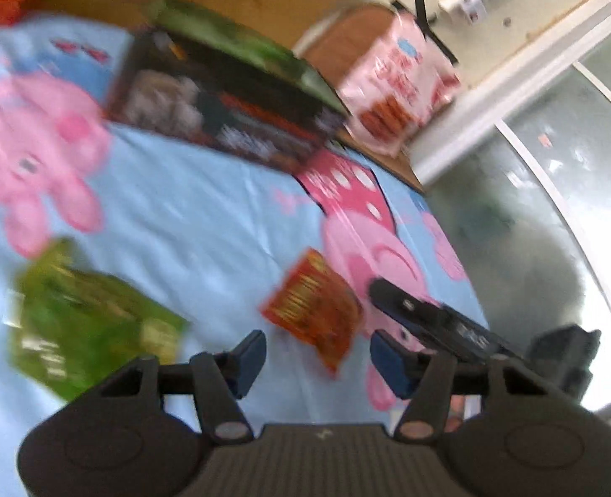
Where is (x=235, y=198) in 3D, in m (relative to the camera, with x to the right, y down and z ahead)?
(-0.053, -0.038, 0.233)

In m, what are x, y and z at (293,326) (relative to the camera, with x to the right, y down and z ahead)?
(-0.008, 0.049, 0.191)

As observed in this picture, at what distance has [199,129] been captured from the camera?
223mm

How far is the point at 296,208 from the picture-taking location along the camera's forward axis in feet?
0.91

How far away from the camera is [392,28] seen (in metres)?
0.39

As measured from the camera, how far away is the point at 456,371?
0.268 feet

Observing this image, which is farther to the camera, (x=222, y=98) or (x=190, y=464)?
(x=222, y=98)

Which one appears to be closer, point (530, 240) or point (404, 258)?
point (404, 258)

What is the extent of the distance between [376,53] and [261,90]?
1.040ft

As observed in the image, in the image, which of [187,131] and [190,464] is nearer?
[190,464]

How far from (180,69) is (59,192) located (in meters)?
0.11

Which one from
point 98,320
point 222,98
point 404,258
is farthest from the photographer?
point 404,258

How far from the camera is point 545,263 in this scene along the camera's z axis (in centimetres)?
48.6

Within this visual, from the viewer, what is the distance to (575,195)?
1.436 feet

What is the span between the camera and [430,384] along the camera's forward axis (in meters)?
0.07

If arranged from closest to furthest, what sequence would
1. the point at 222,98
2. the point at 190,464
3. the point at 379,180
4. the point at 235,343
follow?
the point at 190,464
the point at 235,343
the point at 222,98
the point at 379,180

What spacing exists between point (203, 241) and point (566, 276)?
0.62 metres

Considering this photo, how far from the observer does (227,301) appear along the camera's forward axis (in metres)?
0.18

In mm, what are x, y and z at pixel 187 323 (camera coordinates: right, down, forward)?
(-62, 38, 151)

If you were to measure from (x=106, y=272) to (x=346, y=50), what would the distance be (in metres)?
0.50

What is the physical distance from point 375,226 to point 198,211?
0.736 feet

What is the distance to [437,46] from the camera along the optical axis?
0.49m

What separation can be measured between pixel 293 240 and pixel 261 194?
0.05m
